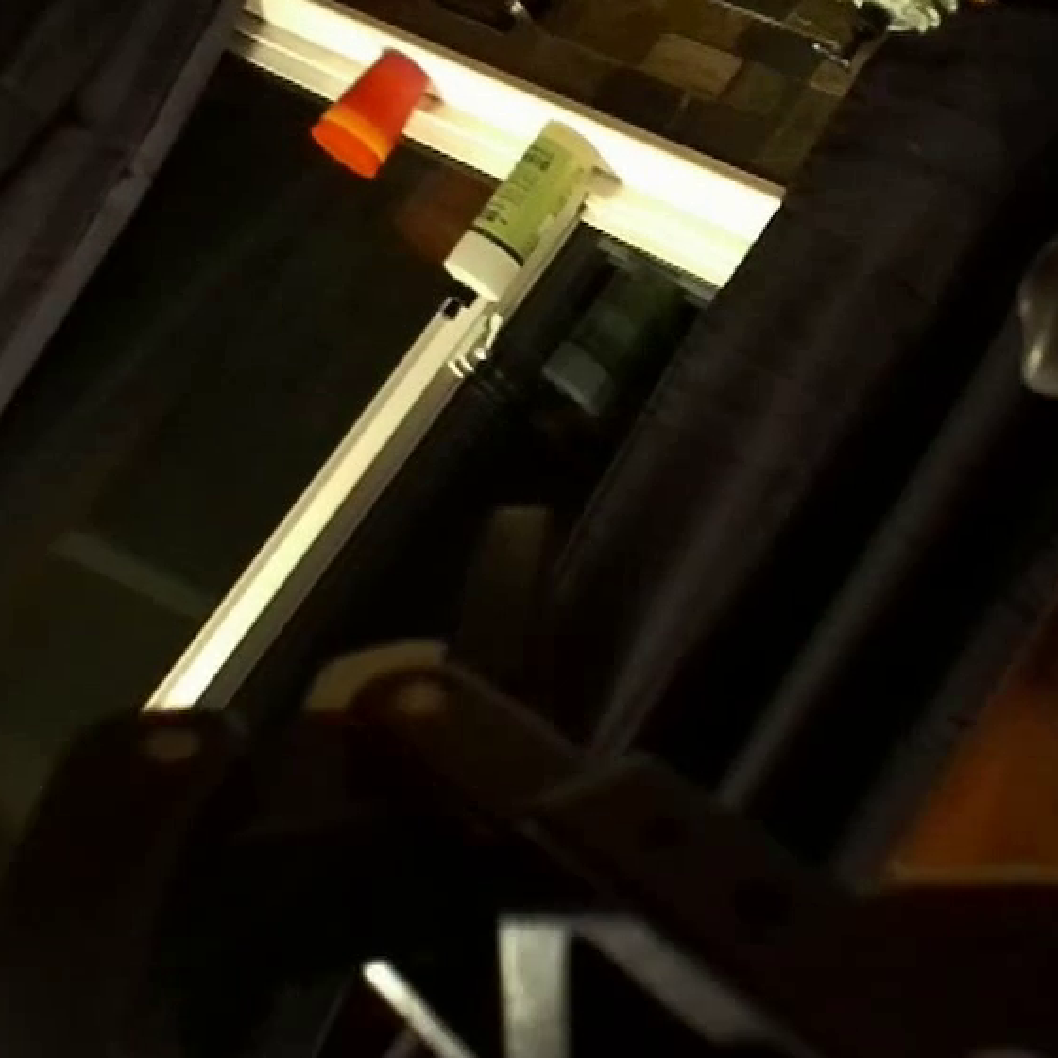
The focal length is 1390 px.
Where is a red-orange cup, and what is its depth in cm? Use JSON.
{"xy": [369, 110], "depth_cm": 143.3}
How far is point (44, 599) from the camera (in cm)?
150.1
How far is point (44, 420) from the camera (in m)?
1.621
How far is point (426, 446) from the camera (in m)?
1.391
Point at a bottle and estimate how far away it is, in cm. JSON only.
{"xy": [526, 212], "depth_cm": 131.4}
